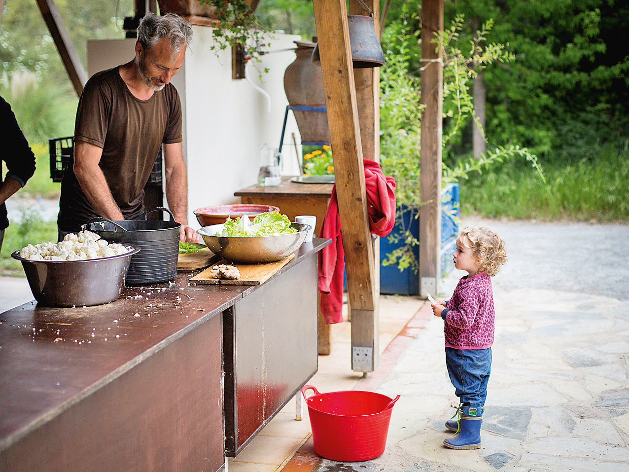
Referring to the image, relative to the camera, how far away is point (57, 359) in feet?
5.59

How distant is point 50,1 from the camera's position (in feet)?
16.2

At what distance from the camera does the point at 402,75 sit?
19.2 ft

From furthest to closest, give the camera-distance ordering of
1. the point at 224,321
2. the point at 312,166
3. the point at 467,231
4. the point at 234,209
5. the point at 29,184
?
the point at 29,184 → the point at 312,166 → the point at 234,209 → the point at 467,231 → the point at 224,321

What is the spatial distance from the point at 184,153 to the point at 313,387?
1.89m

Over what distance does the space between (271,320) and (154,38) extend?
4.72 feet

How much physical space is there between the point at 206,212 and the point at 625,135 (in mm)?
9972

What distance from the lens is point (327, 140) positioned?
15.9 feet

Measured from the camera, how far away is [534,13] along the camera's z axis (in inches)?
433

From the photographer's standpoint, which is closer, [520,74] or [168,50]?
[168,50]

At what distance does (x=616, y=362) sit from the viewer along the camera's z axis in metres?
4.17

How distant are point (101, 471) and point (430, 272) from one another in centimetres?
438

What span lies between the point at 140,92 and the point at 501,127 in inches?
392

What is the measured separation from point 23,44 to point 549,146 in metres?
12.1

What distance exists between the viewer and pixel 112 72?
3195 millimetres

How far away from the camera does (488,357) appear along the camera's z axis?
308 cm

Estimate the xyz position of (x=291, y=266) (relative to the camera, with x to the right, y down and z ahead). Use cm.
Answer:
(-10, 13, 288)

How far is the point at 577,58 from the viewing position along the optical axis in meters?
11.2

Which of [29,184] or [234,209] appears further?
[29,184]

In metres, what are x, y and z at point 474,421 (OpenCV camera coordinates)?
(0.76, 0.87, 3.09)

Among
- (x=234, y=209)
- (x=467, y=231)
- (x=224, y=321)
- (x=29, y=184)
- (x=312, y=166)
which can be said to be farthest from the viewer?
(x=29, y=184)

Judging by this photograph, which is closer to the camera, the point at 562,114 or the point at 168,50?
the point at 168,50

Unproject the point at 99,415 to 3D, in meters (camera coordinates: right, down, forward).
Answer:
(-0.55, 0.46, 1.68)
